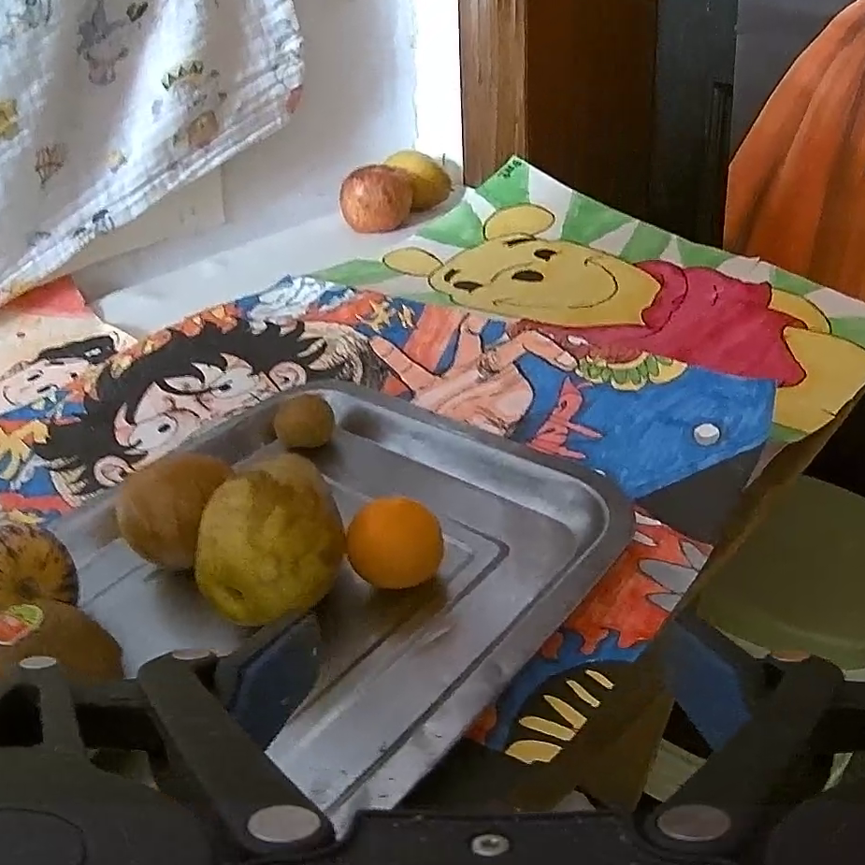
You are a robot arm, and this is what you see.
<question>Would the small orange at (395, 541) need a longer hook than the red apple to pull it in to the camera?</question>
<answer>no</answer>
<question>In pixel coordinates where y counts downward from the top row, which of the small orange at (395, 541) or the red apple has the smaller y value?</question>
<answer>the red apple</answer>
